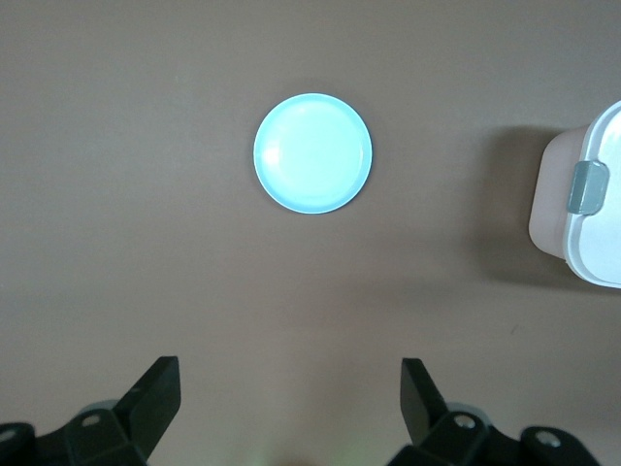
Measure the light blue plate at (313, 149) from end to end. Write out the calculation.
Real span: about 18.5 cm
Opposite edges: (312, 93), (312, 213)
Span in the image = 213 - 93 = 120 px
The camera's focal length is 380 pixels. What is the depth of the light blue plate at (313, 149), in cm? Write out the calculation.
Depth = focal length * real span / span in the image = 380 * 18.5 / 120 = 58.6 cm
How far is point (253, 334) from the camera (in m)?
0.647
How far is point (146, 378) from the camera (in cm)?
13.0
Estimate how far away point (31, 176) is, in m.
0.614
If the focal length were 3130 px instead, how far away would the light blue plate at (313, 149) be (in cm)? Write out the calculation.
Depth = focal length * real span / span in the image = 3130 * 18.5 / 120 = 482.5 cm
